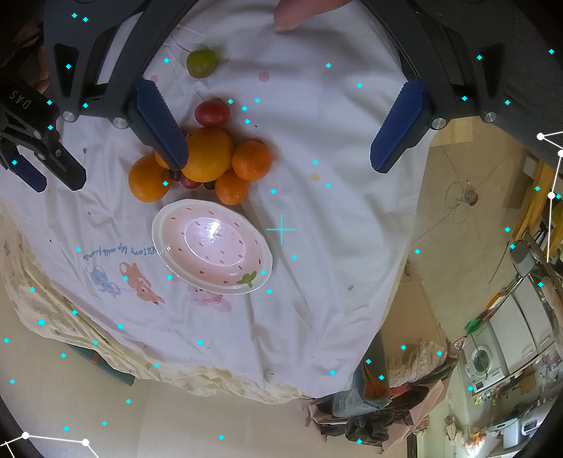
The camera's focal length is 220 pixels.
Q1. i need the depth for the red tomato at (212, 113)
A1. Approximately 188 mm.

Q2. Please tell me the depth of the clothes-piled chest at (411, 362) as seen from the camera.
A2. Looks like 539 mm.

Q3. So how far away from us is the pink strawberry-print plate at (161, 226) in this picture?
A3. Maybe 302 mm.

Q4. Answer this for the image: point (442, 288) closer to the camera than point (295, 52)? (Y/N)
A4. N

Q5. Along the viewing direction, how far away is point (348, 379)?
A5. Roughly 433 mm from the viewpoint.

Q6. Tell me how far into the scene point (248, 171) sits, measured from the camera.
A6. It's about 215 mm away.

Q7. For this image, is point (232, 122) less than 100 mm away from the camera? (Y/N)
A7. N

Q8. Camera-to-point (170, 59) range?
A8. That's 150 mm.

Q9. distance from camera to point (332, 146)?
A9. Point (332, 146) sits about 202 mm away.

